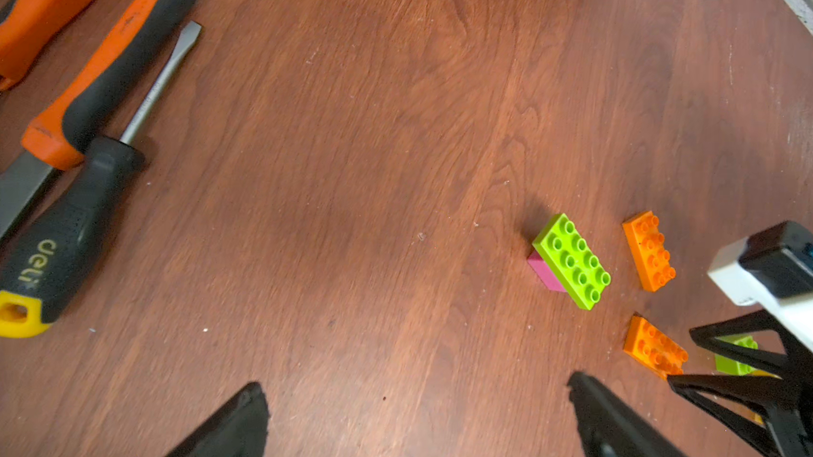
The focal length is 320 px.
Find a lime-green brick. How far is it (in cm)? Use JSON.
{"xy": [559, 243], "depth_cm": 23.1}
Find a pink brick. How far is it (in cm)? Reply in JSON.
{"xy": [536, 261], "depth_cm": 24.3}
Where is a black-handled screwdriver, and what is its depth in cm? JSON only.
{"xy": [54, 255], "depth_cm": 13.5}
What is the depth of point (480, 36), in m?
0.257
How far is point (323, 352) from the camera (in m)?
0.193
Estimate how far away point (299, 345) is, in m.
0.188
